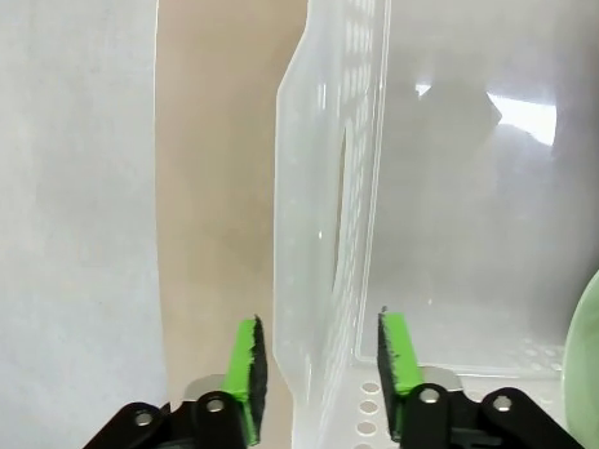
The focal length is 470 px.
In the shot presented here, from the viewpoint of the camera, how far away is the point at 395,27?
0.154 metres

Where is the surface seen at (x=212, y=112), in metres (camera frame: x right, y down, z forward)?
(-0.035, -0.044, 0.180)

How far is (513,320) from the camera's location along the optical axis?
0.614 ft

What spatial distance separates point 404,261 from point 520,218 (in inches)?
1.98

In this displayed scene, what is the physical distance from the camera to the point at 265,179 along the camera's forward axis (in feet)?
0.611

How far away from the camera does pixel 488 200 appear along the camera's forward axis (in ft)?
0.559

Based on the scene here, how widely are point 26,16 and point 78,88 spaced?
0.957 ft

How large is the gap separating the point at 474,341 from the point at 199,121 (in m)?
0.151

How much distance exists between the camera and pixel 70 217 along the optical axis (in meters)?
1.275

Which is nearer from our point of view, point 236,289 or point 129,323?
point 236,289

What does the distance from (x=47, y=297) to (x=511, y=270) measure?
1569mm

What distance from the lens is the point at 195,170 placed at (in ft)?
0.626

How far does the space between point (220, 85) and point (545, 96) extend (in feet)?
0.406

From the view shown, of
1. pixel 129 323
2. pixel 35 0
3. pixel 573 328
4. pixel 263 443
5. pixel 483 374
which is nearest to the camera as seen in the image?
pixel 573 328

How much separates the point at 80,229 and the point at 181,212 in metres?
1.233

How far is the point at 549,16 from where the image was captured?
139 millimetres

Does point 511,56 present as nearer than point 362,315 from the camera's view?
Yes

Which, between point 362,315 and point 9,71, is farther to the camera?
point 9,71

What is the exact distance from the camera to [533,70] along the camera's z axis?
14.8 cm

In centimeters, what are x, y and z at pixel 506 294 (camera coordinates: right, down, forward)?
(8.7, 3.0, 18.3)

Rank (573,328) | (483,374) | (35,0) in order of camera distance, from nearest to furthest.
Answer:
(573,328)
(483,374)
(35,0)

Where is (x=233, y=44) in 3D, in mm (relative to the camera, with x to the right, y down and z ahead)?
(-26, -68, 168)

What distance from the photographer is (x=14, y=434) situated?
183.0cm
